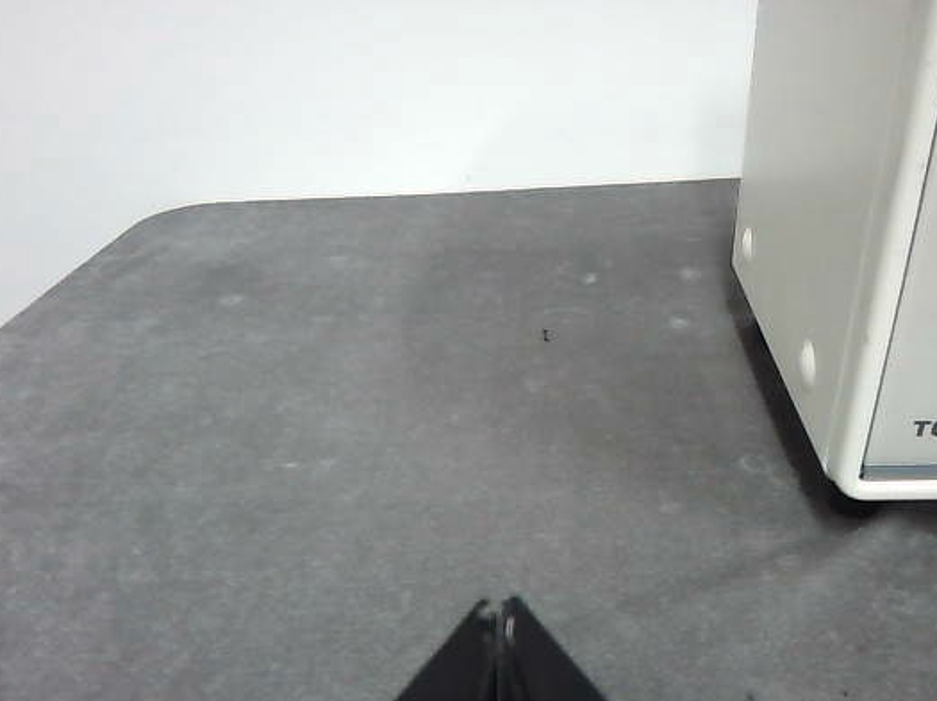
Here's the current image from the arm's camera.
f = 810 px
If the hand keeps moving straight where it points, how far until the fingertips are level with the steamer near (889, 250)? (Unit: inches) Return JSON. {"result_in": 5.6}
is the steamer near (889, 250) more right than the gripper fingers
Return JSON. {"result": true}
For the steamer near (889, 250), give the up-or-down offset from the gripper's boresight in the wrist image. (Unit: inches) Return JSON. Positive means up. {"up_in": 1.4}
